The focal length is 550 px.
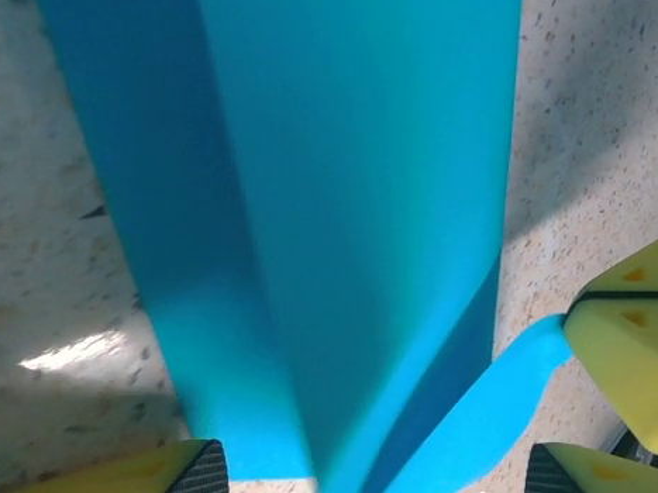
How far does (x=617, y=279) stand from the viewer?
0.132 metres

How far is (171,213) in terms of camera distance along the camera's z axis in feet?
0.251

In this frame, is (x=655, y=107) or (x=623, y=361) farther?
(x=655, y=107)

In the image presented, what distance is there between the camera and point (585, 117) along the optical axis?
0.571ft

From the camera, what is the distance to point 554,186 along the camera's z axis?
17.4cm

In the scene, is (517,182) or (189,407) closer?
(189,407)

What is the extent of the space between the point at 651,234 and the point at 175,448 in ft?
0.957

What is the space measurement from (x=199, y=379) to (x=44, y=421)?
2.3cm

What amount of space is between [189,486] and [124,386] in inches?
0.70

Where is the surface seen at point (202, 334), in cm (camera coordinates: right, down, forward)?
(-2.0, 1.4, 8.7)

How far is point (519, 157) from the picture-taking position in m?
0.150

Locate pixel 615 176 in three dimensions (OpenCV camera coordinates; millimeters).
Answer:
(116, -28, 214)

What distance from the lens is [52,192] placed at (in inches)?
2.67

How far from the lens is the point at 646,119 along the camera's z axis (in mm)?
220

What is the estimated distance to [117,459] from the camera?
0.284 feet

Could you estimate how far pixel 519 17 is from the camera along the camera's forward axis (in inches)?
4.93

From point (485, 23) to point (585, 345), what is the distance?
8.2 cm

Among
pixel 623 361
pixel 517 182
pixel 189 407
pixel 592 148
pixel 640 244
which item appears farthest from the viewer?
pixel 640 244

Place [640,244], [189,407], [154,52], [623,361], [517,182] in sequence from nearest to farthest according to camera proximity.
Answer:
[154,52] < [189,407] < [623,361] < [517,182] < [640,244]

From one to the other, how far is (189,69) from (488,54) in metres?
0.074

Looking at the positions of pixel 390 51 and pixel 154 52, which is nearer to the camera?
pixel 154 52

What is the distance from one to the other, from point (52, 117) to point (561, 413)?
0.279 m

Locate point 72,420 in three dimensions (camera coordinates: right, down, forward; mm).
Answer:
(-36, 25, 79)
